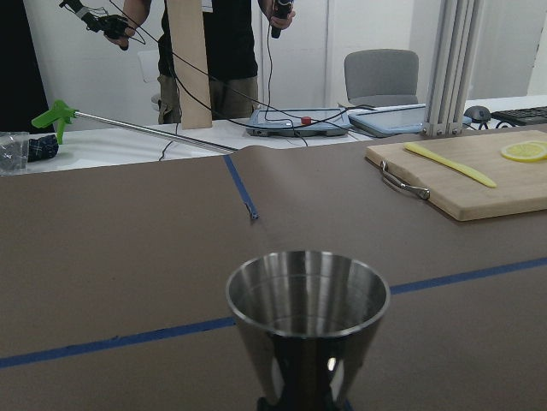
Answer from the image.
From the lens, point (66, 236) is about 42.8 cm away.
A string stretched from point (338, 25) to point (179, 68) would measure 166.0 cm.
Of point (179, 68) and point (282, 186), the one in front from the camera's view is point (282, 186).
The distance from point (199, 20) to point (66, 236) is 88.6 cm.
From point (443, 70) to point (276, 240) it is 45.3 cm.
